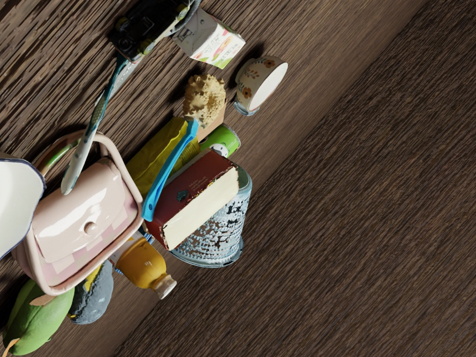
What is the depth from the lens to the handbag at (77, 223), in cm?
62.1
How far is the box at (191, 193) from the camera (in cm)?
76.7
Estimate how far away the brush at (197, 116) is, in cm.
71.8
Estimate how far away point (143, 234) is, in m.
1.034
